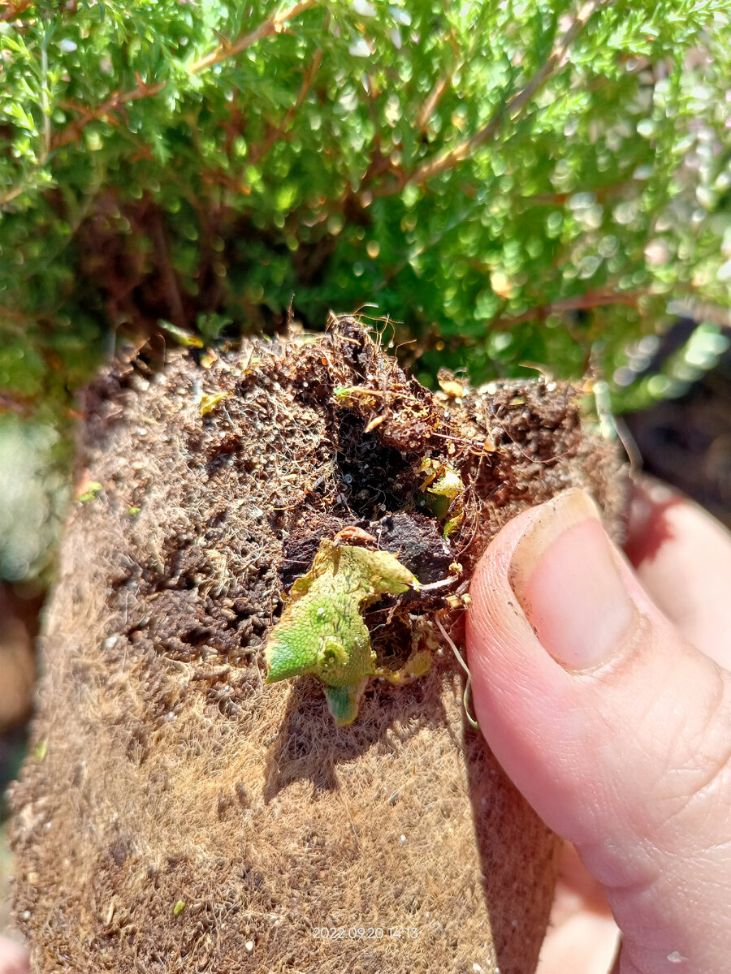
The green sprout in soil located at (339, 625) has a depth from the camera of 6.8 centimeters.
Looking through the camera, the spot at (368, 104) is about 8.5 centimeters away.
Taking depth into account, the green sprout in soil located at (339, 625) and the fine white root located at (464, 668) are 1.7 centimeters apart.
